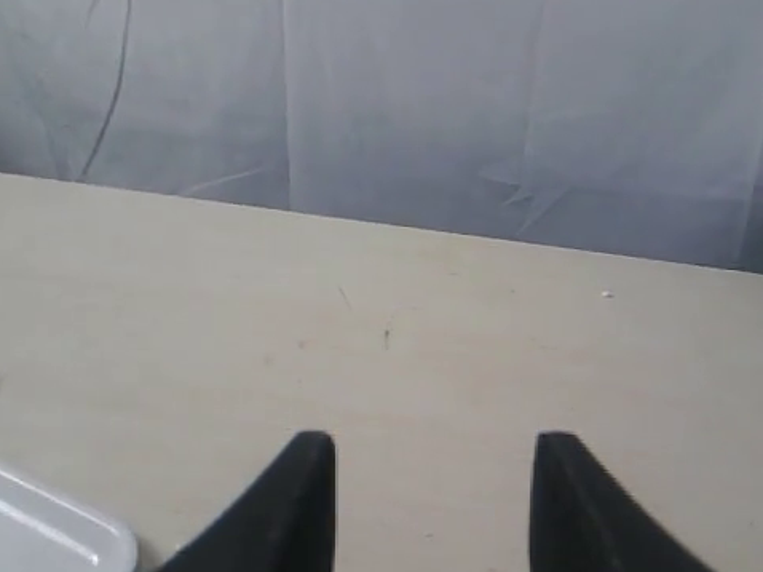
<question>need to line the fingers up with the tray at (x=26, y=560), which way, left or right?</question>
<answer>Left</answer>
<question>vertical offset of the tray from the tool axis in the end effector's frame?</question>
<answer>Down by 165 mm</answer>
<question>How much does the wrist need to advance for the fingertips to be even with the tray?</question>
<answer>Approximately 183 mm</answer>
